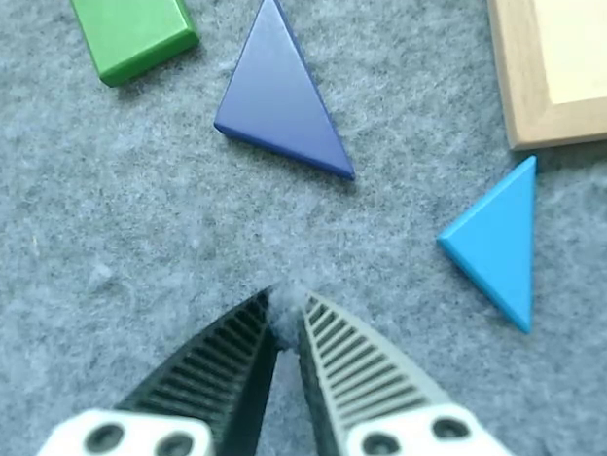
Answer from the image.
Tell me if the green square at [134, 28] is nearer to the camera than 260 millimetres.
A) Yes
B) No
A
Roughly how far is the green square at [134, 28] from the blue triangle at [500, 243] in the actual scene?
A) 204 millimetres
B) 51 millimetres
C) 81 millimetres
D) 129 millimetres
D
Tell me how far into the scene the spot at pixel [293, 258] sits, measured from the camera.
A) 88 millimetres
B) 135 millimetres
B
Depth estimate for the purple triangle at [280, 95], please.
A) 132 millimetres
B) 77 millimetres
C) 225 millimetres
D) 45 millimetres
A
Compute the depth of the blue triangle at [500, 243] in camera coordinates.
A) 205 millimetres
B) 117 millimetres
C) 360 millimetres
B
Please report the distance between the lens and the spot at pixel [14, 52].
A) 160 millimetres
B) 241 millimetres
A
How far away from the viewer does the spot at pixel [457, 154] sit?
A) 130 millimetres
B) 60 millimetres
A
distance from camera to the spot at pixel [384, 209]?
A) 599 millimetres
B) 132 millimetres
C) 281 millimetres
B
